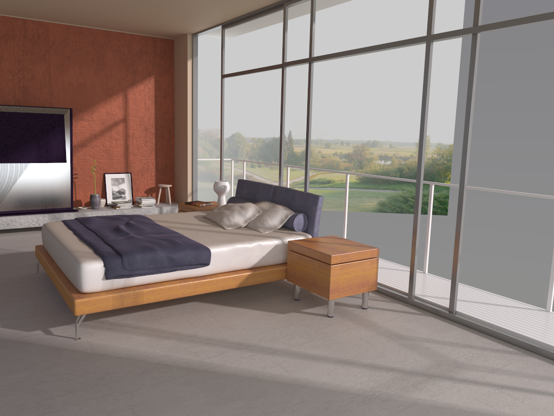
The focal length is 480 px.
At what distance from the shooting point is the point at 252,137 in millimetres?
25043

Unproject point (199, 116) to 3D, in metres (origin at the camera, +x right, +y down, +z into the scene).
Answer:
(-4.04, -4.78, 25.15)

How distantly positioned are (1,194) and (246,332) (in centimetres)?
499

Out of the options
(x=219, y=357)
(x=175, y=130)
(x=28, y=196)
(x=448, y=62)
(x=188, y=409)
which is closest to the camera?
(x=188, y=409)

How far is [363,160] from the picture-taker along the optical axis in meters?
24.7

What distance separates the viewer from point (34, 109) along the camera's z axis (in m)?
7.04

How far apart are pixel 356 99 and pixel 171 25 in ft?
58.9

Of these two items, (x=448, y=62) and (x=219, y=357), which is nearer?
(x=219, y=357)

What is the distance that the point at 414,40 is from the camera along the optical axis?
4.27 m

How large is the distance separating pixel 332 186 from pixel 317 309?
21.0 meters

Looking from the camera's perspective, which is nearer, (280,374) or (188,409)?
(188,409)

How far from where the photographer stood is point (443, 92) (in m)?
23.8

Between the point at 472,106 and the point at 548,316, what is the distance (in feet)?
6.25

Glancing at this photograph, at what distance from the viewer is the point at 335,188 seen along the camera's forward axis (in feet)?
82.1

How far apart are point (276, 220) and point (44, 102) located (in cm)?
474

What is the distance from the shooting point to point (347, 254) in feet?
13.4

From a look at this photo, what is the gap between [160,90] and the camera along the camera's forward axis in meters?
8.45

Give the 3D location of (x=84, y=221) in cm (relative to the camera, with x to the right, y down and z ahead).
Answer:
(-199, 14, 497)

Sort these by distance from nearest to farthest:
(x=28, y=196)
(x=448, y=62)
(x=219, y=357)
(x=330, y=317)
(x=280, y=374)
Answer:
(x=280, y=374) < (x=219, y=357) < (x=330, y=317) < (x=28, y=196) < (x=448, y=62)

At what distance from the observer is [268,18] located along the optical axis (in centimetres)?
680

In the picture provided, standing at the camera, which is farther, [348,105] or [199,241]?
[348,105]

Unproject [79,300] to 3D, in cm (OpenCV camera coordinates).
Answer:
(-145, 68, 353)

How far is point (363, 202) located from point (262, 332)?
856 inches
